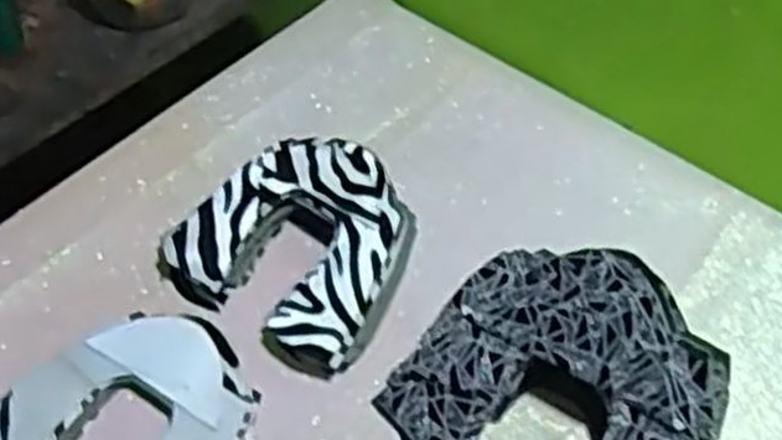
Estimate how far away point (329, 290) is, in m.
0.676
